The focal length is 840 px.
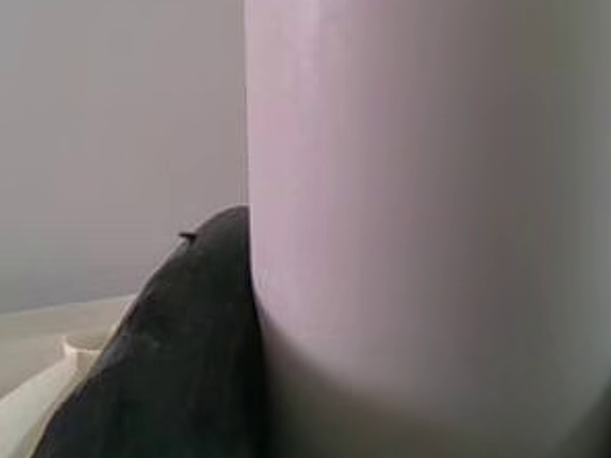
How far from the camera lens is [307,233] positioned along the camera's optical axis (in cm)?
6.5

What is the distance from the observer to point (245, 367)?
69 millimetres

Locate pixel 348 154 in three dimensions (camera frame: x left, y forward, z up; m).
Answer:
(-0.003, 0.061, 0.005)

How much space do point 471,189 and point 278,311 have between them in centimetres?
2.0

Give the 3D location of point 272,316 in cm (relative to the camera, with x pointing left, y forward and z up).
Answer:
(0.3, 7.0, -0.7)

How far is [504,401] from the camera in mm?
63

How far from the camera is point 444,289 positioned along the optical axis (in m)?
0.061

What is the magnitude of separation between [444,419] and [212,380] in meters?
0.018

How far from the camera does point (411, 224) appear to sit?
0.197ft

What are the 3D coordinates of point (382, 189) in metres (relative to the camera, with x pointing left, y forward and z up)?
(-0.006, 0.060, 0.003)

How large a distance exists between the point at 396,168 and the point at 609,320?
0.069 ft

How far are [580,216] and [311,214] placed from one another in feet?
0.066

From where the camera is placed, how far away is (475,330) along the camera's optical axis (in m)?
0.061

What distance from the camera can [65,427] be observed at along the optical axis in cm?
6.2

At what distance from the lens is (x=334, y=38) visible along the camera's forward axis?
0.060m

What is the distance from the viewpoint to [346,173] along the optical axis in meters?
0.061

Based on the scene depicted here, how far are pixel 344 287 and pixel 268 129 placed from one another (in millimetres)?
14
